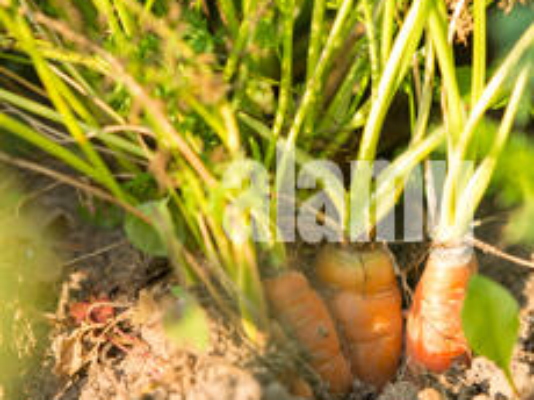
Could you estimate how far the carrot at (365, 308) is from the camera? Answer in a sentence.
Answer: The distance from the camera to the carrot at (365, 308) is 542 millimeters.
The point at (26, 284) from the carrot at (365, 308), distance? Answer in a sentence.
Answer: The real-world distance between the point at (26, 284) and the carrot at (365, 308) is approximately 162 millimeters.
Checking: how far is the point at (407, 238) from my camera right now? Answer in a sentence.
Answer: Measured from the camera, the point at (407, 238) is 577 millimeters away.
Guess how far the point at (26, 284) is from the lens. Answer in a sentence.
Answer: The point at (26, 284) is at a depth of 577 millimeters.
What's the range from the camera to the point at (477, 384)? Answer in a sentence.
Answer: The scene depth at the point at (477, 384) is 538 millimeters.
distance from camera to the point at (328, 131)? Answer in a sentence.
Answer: The point at (328, 131) is at a depth of 539 millimeters.
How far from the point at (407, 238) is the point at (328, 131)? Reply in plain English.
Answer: Straight-line distance, the point at (328, 131) to the point at (407, 238): 70 millimeters.
